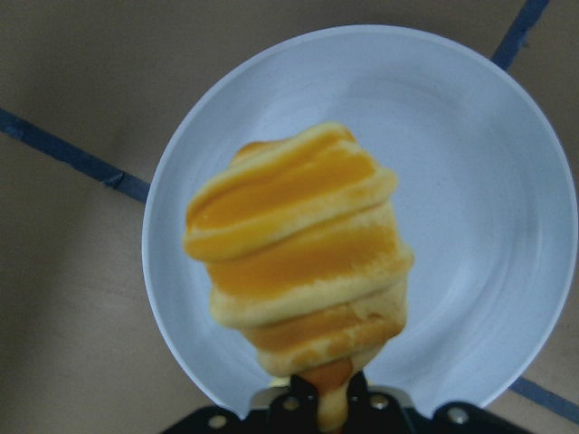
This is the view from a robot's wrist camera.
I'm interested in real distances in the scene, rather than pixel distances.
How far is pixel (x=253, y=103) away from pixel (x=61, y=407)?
19.5 centimeters.
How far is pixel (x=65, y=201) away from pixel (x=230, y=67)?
10.5 centimeters.
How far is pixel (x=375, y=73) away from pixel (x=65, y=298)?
19.1 centimeters.
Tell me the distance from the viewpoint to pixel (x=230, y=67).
20.0 centimeters.
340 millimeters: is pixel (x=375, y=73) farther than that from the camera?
No.
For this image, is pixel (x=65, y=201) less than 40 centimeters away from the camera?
Yes.
